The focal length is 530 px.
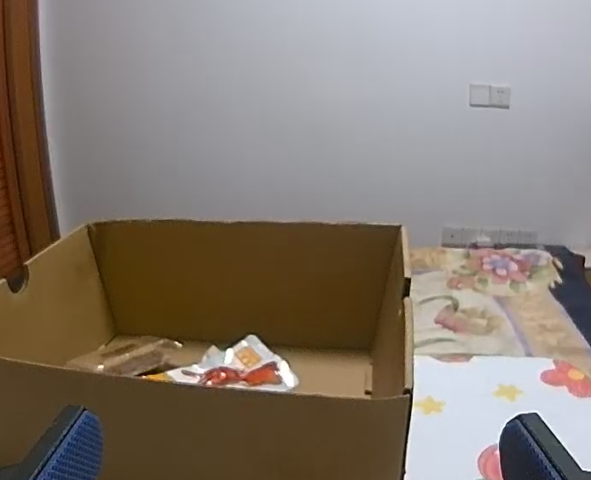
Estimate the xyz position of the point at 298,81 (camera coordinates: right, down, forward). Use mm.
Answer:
(13, -638, 2049)

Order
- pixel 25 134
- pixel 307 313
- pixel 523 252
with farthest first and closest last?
pixel 25 134
pixel 523 252
pixel 307 313

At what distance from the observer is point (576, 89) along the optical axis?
6.193 ft

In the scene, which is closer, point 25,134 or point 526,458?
point 526,458

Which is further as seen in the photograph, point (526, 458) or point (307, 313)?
point (307, 313)

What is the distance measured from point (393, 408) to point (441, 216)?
2024 mm

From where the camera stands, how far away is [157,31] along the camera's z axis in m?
2.049

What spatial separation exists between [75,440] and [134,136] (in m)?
2.276

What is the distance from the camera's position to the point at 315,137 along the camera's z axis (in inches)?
83.41

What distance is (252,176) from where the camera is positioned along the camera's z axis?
7.243ft

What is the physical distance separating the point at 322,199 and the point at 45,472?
2.139 meters

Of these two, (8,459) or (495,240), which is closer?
(8,459)

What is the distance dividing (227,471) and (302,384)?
18.2 cm

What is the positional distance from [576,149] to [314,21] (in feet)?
3.963

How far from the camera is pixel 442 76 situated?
1.965 meters

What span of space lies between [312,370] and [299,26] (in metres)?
1.805

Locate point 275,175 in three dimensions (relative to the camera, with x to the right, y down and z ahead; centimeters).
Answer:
(-8.6, -27.2, 219.1)

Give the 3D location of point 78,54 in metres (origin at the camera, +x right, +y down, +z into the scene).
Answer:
(-0.975, -0.843, 2.119)

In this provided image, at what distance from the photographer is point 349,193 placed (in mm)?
2179

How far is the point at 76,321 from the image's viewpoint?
45.3 cm

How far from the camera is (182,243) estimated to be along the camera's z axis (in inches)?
18.75

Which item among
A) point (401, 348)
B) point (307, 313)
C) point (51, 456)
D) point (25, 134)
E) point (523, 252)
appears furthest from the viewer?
point (25, 134)

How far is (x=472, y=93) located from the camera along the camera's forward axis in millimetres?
1968
